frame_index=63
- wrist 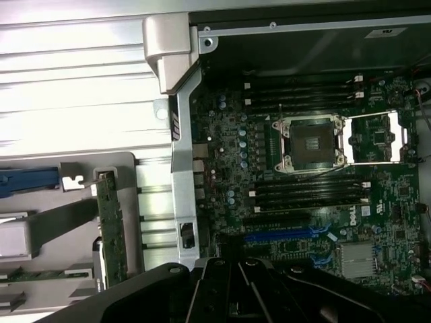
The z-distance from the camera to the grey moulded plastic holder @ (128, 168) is 36 cm.
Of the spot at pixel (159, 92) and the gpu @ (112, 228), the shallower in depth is the gpu @ (112, 228).
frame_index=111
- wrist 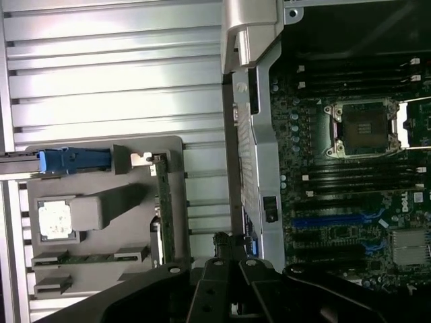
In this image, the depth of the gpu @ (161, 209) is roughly 29 cm.
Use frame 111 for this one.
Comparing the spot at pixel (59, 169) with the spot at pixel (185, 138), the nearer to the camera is the spot at pixel (59, 169).
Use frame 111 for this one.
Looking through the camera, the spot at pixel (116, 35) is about 36 cm away.
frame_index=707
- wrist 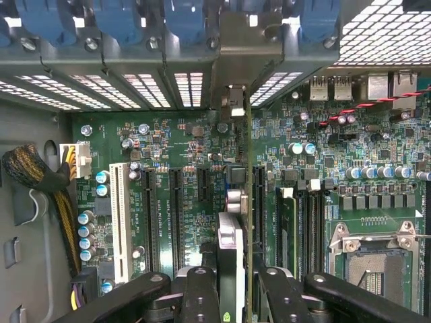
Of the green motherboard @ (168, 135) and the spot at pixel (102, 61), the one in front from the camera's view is the spot at pixel (102, 61).
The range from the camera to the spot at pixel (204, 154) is 20 cm.
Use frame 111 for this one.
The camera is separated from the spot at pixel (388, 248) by 35 cm.
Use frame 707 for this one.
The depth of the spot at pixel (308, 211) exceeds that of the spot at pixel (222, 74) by 10 cm.
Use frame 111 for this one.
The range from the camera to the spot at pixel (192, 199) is 37 cm.
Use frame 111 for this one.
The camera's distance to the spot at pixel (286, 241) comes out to 35 cm.
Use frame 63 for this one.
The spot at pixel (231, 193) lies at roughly 34 cm from the camera.
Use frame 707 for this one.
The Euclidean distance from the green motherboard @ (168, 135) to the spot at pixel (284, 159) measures 9 cm.
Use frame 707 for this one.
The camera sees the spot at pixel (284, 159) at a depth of 20 cm.
